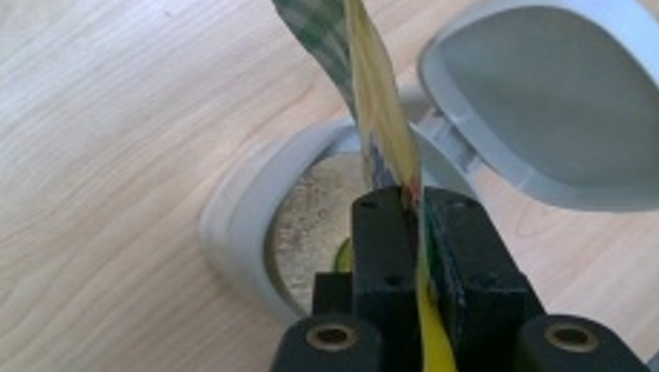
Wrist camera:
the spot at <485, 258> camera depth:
3.5 inches.
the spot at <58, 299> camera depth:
10.2 inches.
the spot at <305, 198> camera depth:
11.4 inches.
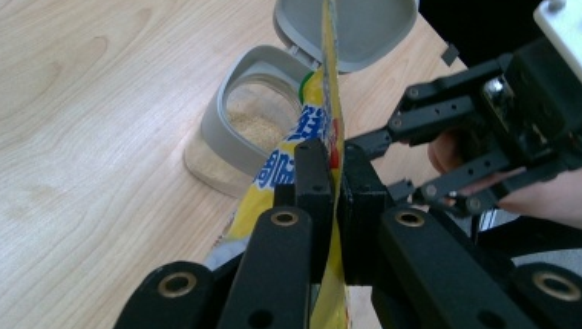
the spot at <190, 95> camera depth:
11.4 inches.
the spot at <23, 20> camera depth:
9.6 inches.
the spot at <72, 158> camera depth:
9.3 inches.
